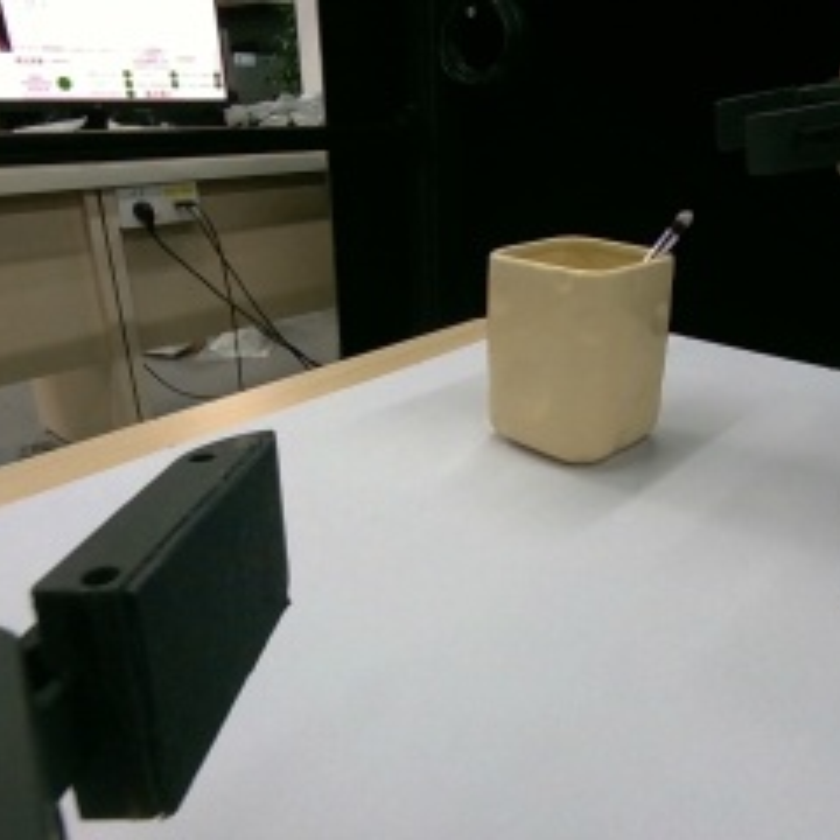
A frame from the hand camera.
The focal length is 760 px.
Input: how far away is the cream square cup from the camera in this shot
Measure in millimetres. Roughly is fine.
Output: 379 millimeters
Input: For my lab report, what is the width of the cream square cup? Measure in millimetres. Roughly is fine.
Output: 95 millimeters
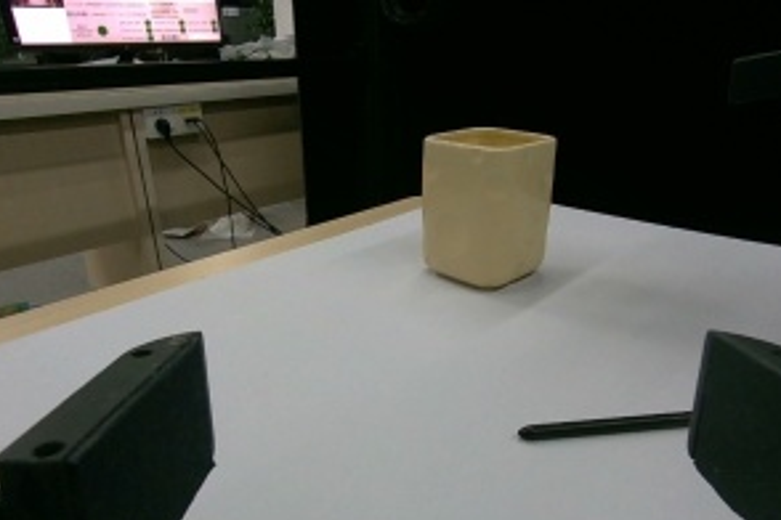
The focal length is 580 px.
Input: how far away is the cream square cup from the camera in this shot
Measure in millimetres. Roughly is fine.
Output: 405 millimeters
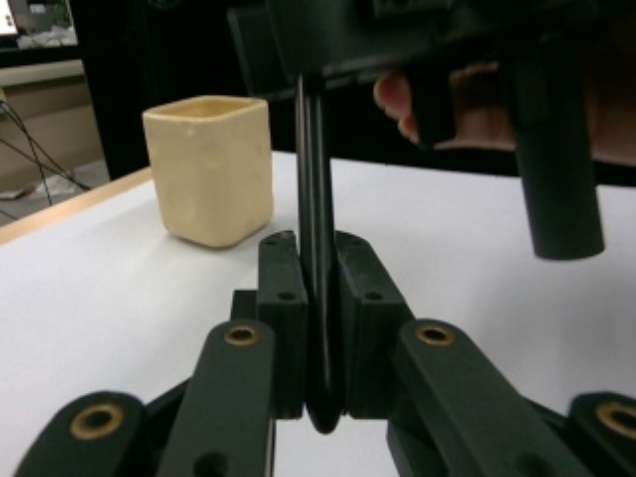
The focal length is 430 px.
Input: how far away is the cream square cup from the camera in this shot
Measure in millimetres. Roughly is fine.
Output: 311 millimeters
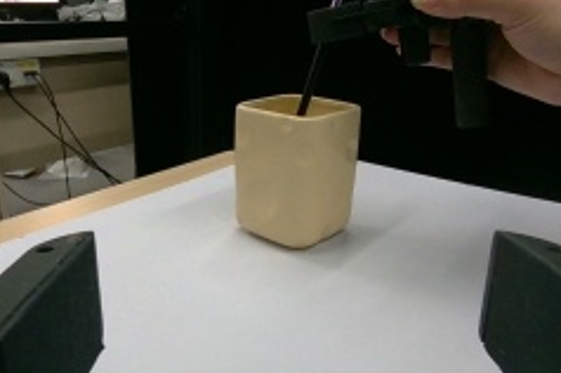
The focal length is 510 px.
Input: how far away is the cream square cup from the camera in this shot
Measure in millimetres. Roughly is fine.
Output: 381 millimeters
